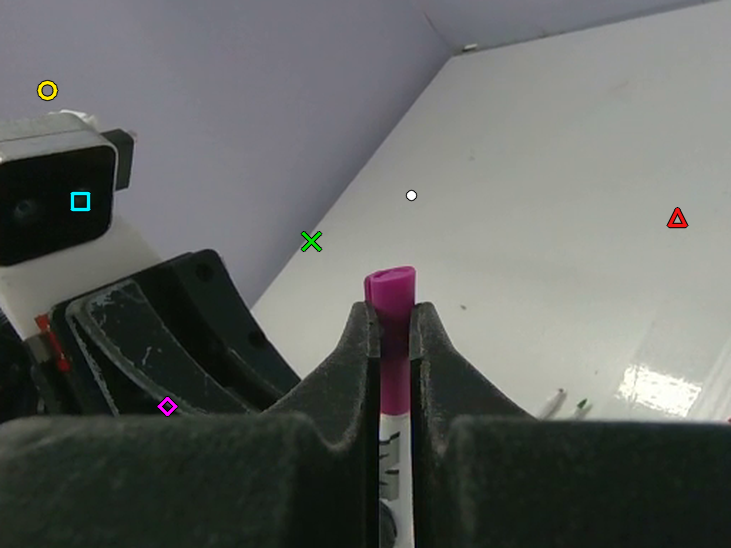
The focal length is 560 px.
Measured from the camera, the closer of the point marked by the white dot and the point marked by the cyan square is the point marked by the cyan square.
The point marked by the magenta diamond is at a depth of 17.3 cm.
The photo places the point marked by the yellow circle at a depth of 65.4 cm.
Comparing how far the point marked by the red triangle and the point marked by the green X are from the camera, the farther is the point marked by the green X.
